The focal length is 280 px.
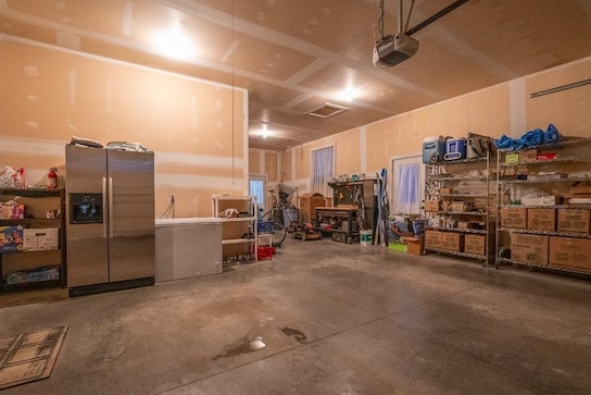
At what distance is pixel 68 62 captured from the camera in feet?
13.7

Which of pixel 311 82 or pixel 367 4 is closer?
pixel 367 4

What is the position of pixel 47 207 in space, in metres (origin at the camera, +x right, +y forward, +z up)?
(-3.41, 3.99, -0.14)

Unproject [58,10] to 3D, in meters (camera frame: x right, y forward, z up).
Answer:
(-2.65, 3.33, 2.09)

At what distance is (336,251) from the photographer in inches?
252

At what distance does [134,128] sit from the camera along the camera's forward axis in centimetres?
458

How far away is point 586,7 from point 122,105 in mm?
6134

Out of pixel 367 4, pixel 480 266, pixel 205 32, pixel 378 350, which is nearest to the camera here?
pixel 378 350

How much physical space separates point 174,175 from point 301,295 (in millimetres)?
3065

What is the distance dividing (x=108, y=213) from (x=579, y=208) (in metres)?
6.49

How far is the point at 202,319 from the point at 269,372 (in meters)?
1.16

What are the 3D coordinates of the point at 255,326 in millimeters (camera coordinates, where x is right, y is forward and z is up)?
(-362, 2571, -1202)

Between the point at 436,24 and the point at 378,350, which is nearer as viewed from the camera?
the point at 378,350

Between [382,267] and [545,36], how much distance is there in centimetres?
398

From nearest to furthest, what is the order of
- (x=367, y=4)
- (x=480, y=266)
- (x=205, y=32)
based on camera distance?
(x=367, y=4) < (x=205, y=32) < (x=480, y=266)

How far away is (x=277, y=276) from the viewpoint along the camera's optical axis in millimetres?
4249

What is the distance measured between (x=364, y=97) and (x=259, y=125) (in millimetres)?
3522

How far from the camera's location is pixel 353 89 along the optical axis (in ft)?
18.3

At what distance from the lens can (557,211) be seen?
13.3 ft

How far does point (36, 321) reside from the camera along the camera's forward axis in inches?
109

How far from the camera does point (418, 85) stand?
17.4 feet

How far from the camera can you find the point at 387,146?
7.48 metres

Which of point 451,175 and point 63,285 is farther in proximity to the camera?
point 451,175
